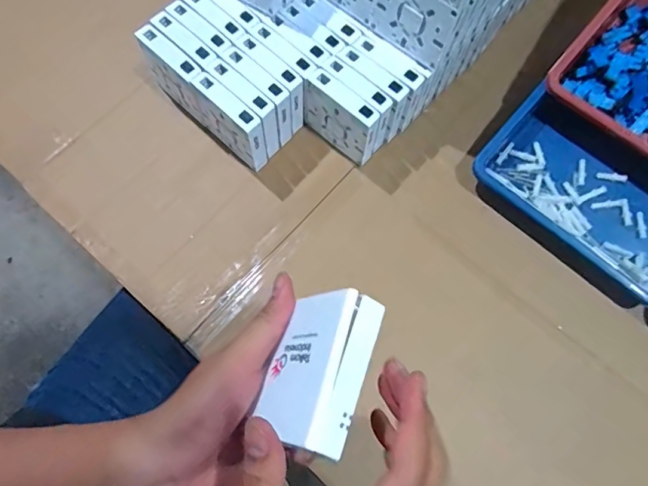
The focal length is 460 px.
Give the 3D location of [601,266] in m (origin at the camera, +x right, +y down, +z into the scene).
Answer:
(0.291, 0.025, 0.486)

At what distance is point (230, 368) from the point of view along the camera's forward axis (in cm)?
27.7

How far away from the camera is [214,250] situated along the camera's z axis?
0.510 metres

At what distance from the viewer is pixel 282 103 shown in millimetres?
479

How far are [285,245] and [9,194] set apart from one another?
1.209 m

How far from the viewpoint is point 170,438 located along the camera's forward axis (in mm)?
261

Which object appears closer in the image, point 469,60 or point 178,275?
point 178,275

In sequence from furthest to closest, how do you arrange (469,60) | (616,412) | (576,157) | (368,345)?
(469,60) → (576,157) → (616,412) → (368,345)

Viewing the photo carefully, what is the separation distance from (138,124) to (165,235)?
15.5 cm

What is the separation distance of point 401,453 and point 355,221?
34.4 centimetres

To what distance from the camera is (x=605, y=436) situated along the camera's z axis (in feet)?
1.531

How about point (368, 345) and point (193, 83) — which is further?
point (193, 83)

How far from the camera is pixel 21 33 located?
0.583 meters

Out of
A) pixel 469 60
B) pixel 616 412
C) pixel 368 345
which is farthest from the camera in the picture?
pixel 469 60

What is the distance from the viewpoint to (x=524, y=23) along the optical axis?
0.607 m

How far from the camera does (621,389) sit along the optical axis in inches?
18.72

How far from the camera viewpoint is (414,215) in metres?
0.554

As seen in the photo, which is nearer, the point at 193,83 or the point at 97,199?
the point at 193,83

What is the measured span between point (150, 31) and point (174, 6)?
43 millimetres

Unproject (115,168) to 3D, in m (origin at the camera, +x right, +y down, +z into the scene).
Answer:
(-0.247, -0.088, 0.549)

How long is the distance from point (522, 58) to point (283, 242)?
1.268 feet

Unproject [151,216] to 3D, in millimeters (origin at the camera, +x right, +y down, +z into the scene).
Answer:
(-197, -30, 532)

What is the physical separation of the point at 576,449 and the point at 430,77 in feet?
1.355
